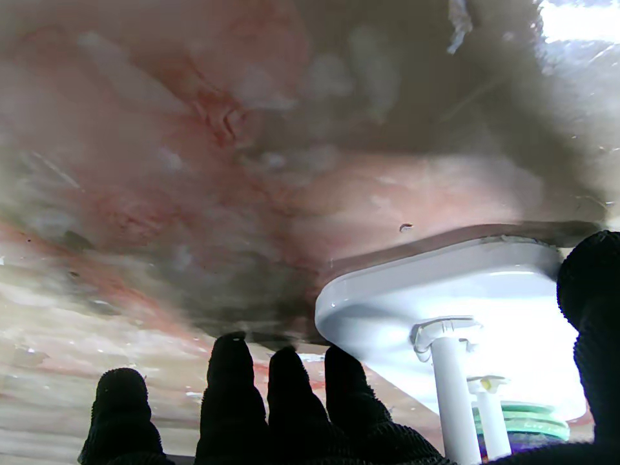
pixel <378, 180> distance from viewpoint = 0.085 m.
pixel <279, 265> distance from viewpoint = 0.118 m.
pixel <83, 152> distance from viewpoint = 0.085 m.
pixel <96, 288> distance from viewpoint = 0.141 m.
